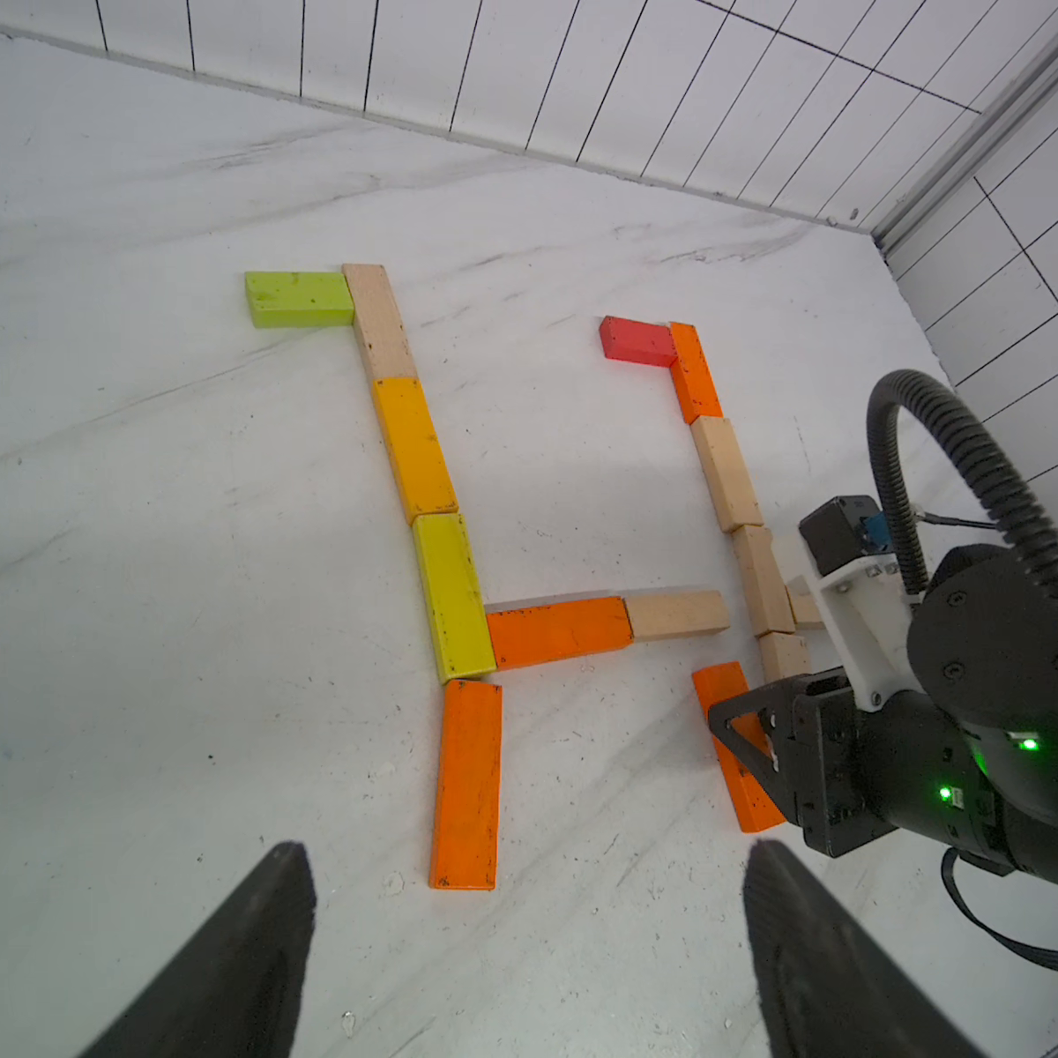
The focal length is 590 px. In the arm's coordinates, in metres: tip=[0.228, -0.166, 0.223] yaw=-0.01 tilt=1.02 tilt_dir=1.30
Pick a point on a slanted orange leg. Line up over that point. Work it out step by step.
Slanted orange leg: at (466, 787)
Where the gripper would land: (336, 875)
Gap right in the picture: about 0.055 m
Gap up in the picture: about 0.036 m
Picture right, in the arm's axes = (cos(yaw), sin(yaw)) = (cos(-0.01), sin(-0.01)) = (1.000, -0.010)
Picture up, in the arm's axes = (-sin(yaw), cos(yaw)) = (0.010, 1.000)
Move = gap right * picture right + gap up * picture up = 0.055 * (1.000, -0.010) + 0.036 * (0.010, 1.000) = (0.055, 0.035) m
New position = tip + move = (0.228, -0.166) + (0.055, 0.035) = (0.283, -0.131) m
Length of the move = sqrt(0.055^2 + 0.035^2) = 0.065 m
Lined up to begin with (within 0.02 m)? 0.065 >= 0.02, so no
